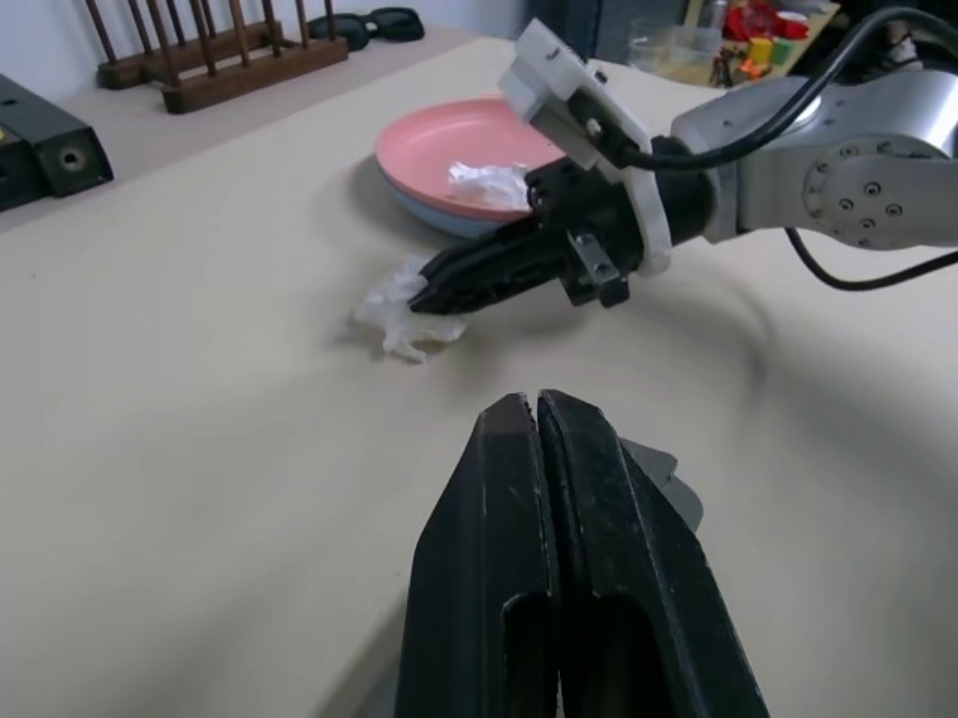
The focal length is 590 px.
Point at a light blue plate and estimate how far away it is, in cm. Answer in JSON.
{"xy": [433, 216], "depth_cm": 35.6}
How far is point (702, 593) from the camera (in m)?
0.060
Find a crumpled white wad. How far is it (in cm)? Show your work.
Position in the image: (401, 313)
Endpoints: (381, 282), (433, 341)
Size in pixels = √((433 - 381)² + (341 - 282)²) = 79 px
Physical size ≈ 3.9 cm
Distance from the camera = focal length × physical size / size in pixels = 590 × 3.9 / 79 = 29.1 cm
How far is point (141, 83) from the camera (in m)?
0.559
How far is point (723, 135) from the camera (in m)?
0.247
